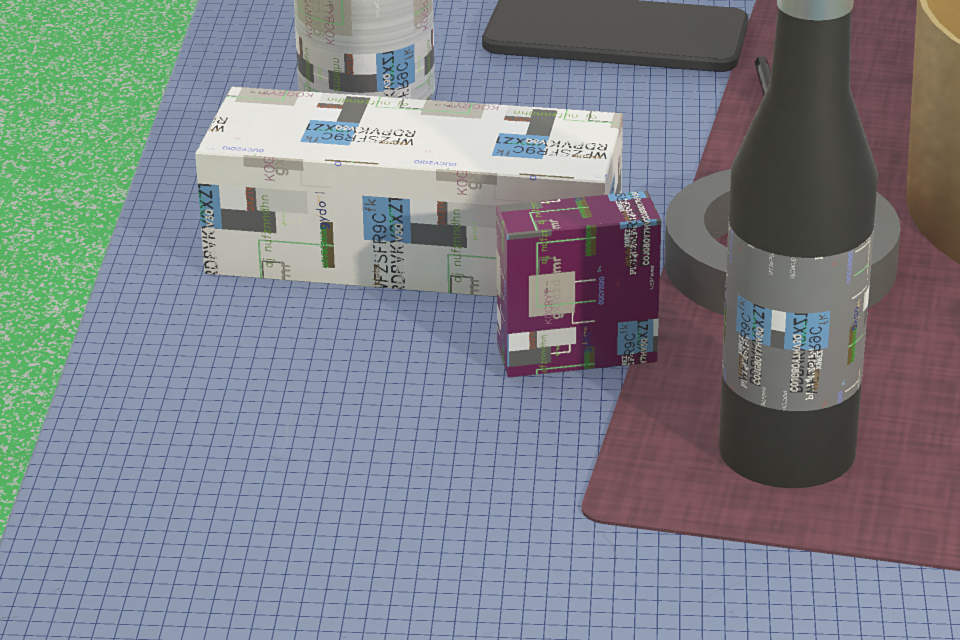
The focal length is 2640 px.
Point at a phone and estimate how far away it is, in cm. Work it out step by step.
Position in the image: (619, 32)
Edges: (489, 20), (743, 41)
Apparent size = √((743 − 489)² + (41 − 20)²) = 255 px
Real size ≈ 14.5 cm
Distance = focal length × real size / apparent size = 2640 × 14.5 / 255 = 150.1 cm
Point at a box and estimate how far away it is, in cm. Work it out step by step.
Position in the image: (578, 283)
Edges: (570, 198), (587, 368)
Apparent size = √((587 − 570)² + (368 − 198)²) = 171 px
Real size ≈ 8.0 cm
Distance = focal length × real size / apparent size = 2640 × 8.0 / 171 = 123.5 cm
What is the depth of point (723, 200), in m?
1.30
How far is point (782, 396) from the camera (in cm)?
110.9
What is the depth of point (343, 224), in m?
1.26
